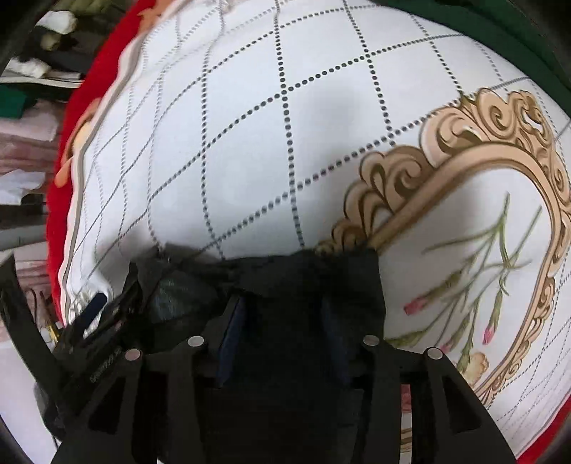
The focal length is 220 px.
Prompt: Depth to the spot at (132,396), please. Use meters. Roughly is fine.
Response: 0.04 meters.

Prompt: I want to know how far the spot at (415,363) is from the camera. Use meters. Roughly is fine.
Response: Estimated at 0.06 meters.

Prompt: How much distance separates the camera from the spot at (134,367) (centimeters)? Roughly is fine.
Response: Roughly 6 centimeters.

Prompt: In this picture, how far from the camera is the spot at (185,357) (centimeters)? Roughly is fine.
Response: Somewhere near 7 centimeters.

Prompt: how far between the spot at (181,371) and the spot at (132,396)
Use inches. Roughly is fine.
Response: Around 1 inch, point to point.

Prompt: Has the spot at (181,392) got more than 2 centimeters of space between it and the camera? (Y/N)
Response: Y.

